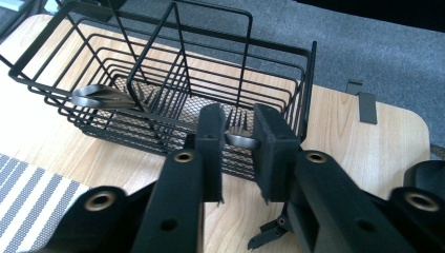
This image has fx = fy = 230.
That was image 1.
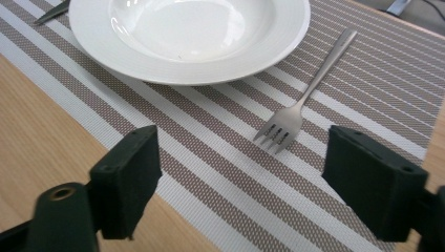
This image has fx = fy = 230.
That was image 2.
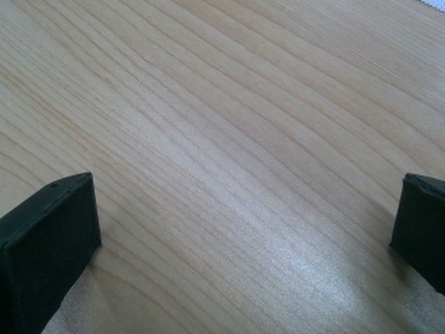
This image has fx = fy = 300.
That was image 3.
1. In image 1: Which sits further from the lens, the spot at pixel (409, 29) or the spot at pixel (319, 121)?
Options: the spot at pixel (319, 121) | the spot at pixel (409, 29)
the spot at pixel (409, 29)
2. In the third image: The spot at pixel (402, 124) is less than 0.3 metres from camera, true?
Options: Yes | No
Yes
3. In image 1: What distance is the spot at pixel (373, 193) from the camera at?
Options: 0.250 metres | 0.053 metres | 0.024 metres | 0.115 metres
0.250 metres
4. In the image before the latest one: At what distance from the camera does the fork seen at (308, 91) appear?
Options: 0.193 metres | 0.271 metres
0.193 metres
